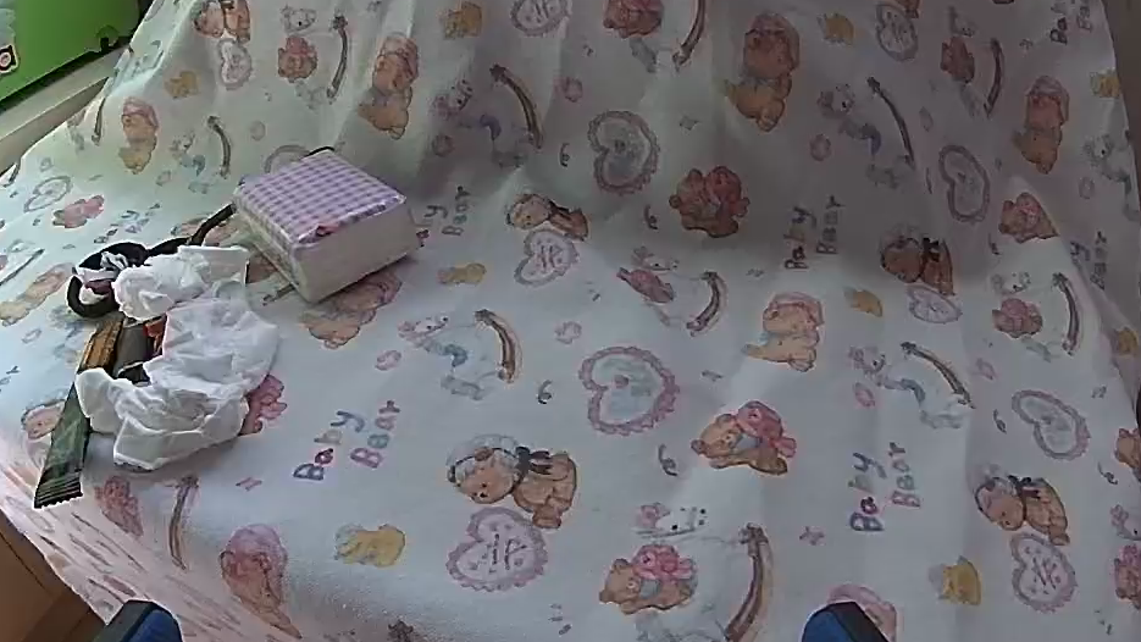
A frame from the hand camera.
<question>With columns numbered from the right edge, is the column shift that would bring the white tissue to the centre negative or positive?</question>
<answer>negative</answer>
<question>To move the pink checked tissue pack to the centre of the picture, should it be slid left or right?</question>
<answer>right</answer>
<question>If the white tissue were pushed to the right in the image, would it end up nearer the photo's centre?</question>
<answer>yes</answer>
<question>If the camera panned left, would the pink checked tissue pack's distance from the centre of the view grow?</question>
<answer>no</answer>
